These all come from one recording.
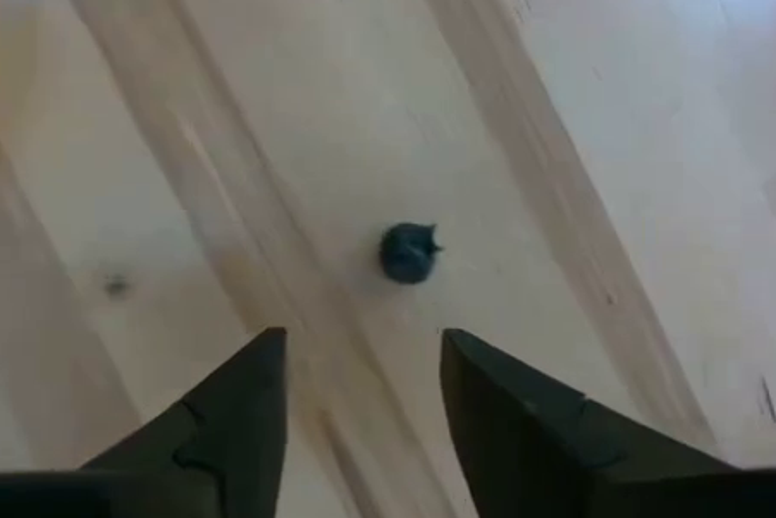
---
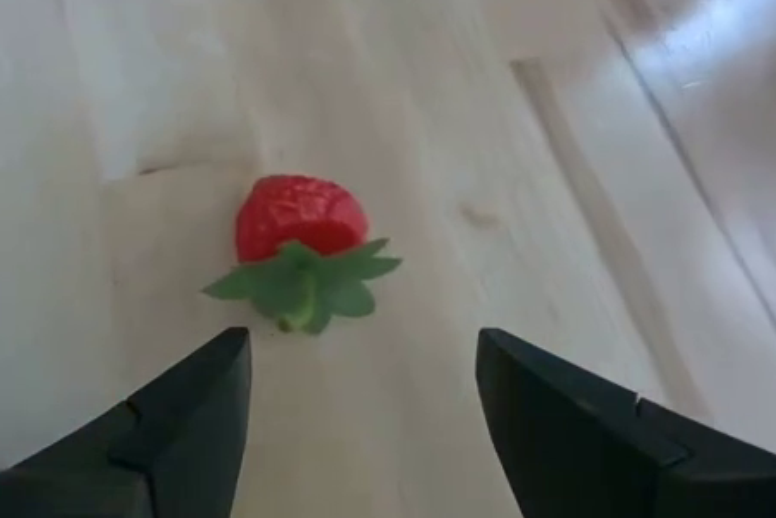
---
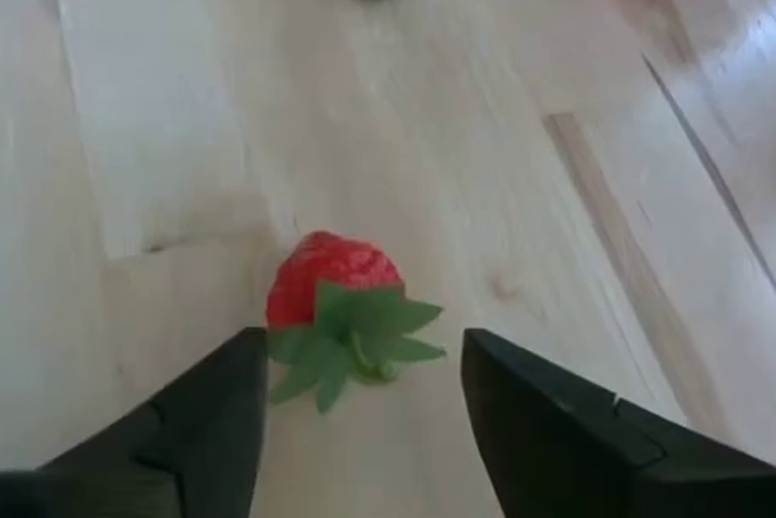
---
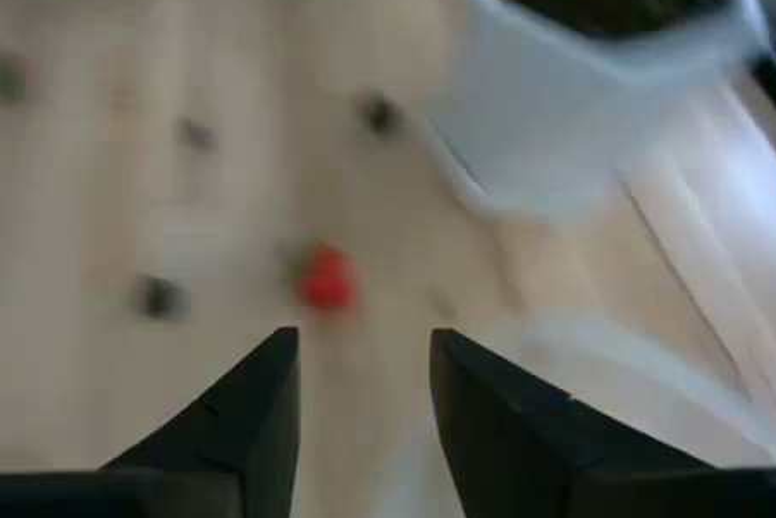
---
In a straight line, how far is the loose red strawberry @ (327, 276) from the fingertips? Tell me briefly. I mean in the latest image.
19.2cm.
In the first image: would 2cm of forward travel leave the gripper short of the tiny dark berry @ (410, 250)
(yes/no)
Yes
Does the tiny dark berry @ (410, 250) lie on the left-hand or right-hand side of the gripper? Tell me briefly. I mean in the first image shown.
For the tiny dark berry @ (410, 250), it's right.
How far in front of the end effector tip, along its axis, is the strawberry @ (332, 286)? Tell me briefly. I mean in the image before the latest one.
Around 1.5cm to go.
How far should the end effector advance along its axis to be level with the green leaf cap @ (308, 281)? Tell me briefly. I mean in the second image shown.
2.1cm.
